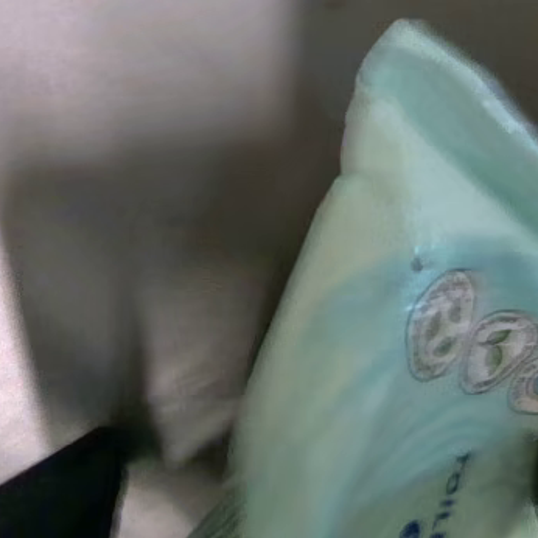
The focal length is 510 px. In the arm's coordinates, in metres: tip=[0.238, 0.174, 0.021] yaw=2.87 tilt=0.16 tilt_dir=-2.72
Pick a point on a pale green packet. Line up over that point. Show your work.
Pale green packet: at (493, 317)
Where the gripper would land: (320, 456)
Offset right in the picture ≈ 0.025 m
Offset up in the picture ≈ 0.033 m
Picture right, in the arm's axes = (cos(yaw), sin(yaw)) = (cos(2.87), sin(2.87)) = (-0.963, 0.268)
Picture up, in the arm's axes = (-sin(yaw), cos(yaw)) = (-0.268, -0.963)
Move = offset right × picture right + offset up × picture up = 0.025 × (-0.963, 0.268) + 0.033 × (-0.268, -0.963) = (-0.033, -0.025) m
New position = tip + move = (0.238, 0.174) + (-0.033, -0.025) = (0.205, 0.149) m
Length of the move = √((-0.033)² + (-0.025)²) = 0.041 m
Already lined up (within 0.02 m)? 0.041 ≥ 0.02, so no
